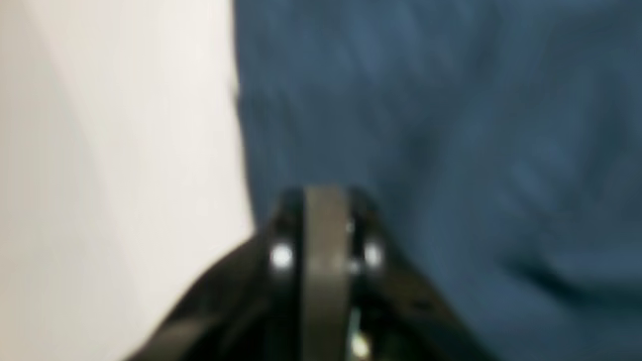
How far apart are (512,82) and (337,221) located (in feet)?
0.315

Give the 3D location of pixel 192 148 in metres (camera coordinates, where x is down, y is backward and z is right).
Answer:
(-0.011, -0.202, -0.047)

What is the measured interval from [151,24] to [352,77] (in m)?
0.085

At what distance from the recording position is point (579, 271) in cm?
14.8

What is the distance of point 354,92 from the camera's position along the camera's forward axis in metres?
0.184

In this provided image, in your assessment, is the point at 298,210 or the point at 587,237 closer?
the point at 298,210

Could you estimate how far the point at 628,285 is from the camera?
14.4 cm

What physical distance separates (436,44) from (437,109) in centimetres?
2.1

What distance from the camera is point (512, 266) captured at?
0.154m

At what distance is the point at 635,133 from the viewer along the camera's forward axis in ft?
0.517

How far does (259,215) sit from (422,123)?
0.206ft

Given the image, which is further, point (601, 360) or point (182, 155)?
point (182, 155)

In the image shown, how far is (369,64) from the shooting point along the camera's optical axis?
184 millimetres

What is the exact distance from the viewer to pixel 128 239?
0.207 metres

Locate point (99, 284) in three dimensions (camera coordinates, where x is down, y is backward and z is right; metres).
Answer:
(0.041, -0.209, -0.088)

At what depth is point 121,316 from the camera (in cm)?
20.4

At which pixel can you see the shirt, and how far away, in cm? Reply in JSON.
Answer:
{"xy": [561, 90], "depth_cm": 16.6}

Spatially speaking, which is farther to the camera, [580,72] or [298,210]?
[580,72]
